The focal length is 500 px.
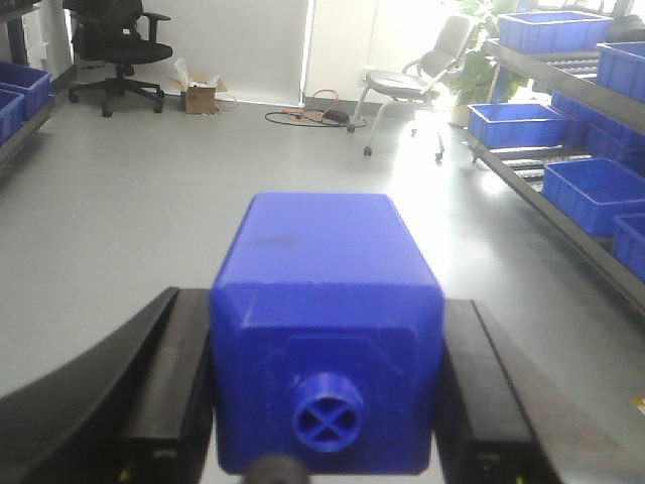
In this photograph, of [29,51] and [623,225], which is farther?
[29,51]

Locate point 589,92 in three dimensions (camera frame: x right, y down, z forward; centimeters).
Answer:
(111.2, -50.2, 199.7)

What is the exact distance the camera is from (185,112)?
132.91 inches

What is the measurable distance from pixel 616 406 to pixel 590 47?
180.9 centimetres

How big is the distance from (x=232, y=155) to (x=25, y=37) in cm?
125.8

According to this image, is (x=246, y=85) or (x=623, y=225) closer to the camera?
(x=623, y=225)

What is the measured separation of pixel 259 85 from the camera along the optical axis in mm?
3693

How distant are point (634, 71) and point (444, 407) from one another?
208.1 centimetres

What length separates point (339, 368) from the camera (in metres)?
0.09

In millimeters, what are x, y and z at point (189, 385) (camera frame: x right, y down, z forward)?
(-20, 28, 84)

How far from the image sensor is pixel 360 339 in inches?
3.36

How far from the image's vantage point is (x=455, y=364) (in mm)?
89

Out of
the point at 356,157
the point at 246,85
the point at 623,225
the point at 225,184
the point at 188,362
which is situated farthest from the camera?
the point at 246,85

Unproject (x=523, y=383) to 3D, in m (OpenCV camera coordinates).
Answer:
(0.036, 0.028, 0.085)

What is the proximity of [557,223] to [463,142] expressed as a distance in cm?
139.3

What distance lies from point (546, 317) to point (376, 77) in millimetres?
1859

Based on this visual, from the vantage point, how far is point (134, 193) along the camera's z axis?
2.31 metres

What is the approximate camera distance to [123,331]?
0.10 metres

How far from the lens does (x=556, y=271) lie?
2.11m

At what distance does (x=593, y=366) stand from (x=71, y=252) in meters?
1.85

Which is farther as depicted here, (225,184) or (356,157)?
(356,157)

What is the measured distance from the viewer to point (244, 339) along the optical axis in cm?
8.5

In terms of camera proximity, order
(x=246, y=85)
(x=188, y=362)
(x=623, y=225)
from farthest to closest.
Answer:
1. (x=246, y=85)
2. (x=623, y=225)
3. (x=188, y=362)
